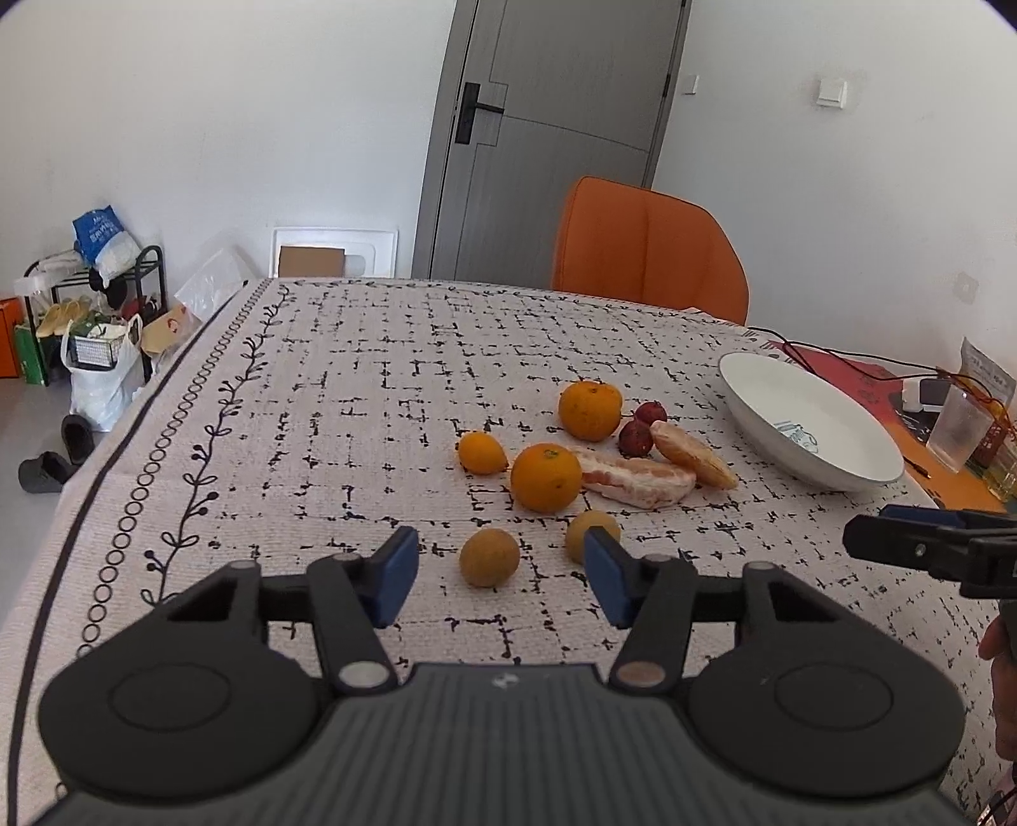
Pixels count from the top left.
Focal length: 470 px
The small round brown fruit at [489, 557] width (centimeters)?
The small round brown fruit at [489, 557]: about 2.7 centimeters.
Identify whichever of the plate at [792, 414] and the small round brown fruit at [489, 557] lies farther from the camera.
The farther one is the plate.
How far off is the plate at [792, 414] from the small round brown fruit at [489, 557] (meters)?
About 0.371 meters apart.
